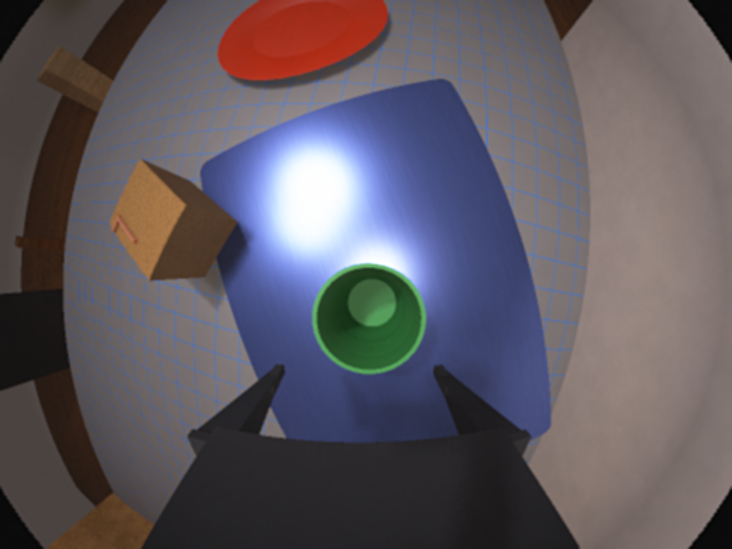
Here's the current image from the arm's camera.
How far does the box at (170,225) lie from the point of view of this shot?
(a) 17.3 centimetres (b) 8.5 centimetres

a

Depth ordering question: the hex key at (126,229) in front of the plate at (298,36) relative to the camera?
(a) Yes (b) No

a

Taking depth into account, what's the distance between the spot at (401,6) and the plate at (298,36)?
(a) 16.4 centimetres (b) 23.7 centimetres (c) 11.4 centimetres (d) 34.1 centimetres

a

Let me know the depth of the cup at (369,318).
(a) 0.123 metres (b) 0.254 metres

b

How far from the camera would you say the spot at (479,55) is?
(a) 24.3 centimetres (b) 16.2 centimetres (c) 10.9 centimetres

a

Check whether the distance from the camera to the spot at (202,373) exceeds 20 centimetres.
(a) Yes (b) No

a

